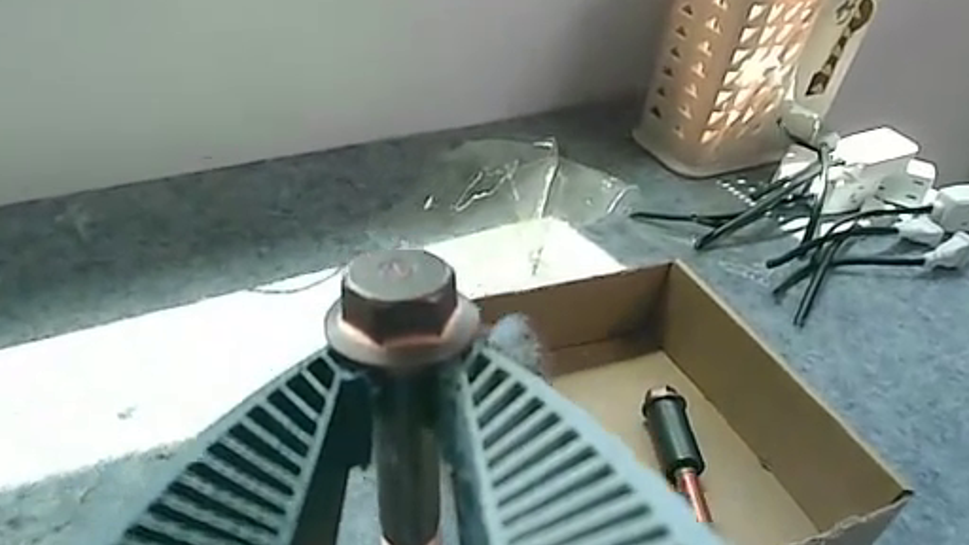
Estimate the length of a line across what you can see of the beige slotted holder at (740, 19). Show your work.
Physical size: about 9.5 cm
Edges: (664, 36), (794, 77)
Size in the image = sqrt((794 - 664)^2 + (77 - 36)^2) = 136 px
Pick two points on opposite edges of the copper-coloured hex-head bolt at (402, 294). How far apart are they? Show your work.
Physical size: about 1.7 cm
Edges: (402, 250), (402, 368)
Size in the image = 368 - 250 = 118 px
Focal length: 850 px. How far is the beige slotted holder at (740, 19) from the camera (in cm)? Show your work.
Depth = focal length * physical size / size in the image = 850 * 9.5 / 136 = 59.4 cm
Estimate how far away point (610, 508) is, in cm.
9.1
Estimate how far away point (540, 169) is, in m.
0.535
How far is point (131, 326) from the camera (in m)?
0.420
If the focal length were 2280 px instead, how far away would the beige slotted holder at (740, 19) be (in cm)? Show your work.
Depth = focal length * physical size / size in the image = 2280 * 9.5 / 136 = 159.3 cm
